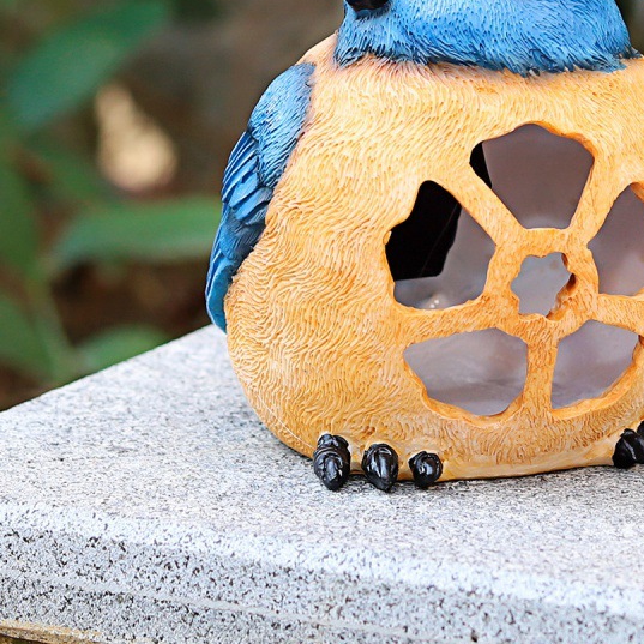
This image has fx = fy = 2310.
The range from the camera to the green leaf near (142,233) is 1.034 meters.
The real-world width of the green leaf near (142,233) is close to 0.026 meters.
